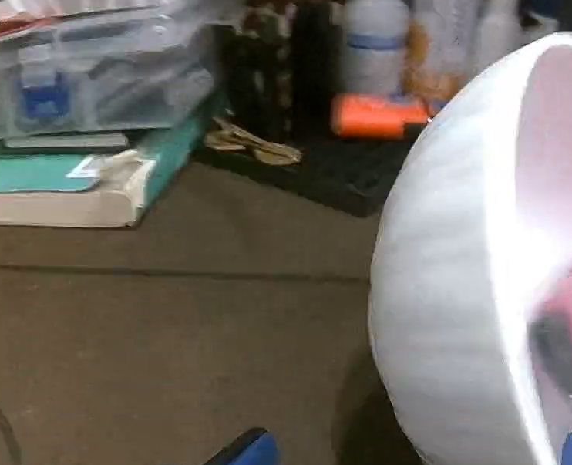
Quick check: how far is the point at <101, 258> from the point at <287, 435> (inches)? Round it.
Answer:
roughly 5 in
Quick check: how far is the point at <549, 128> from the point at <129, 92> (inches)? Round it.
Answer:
roughly 8 in
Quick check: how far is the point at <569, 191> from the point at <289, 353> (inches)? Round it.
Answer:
roughly 4 in
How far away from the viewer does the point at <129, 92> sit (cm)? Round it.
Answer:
The depth is 27 cm.
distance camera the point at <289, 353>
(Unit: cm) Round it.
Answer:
Estimated at 19 cm.
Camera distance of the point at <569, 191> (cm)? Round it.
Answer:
The point at <569, 191> sits about 16 cm away.
